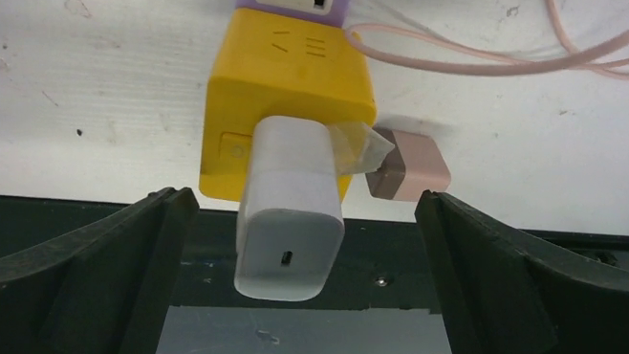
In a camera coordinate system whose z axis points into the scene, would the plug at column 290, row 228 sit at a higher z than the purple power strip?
no
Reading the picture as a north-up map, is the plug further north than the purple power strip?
no
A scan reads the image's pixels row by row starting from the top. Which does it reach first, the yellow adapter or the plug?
the yellow adapter
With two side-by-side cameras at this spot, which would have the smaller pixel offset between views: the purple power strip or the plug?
the purple power strip
